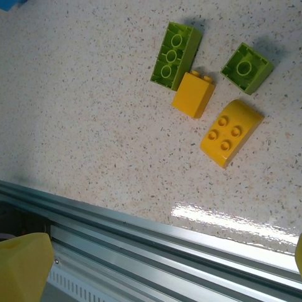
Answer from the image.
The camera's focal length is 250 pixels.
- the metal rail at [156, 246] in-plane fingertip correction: left: 1.8 cm, down: 17.2 cm
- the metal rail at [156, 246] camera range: 31.2 cm
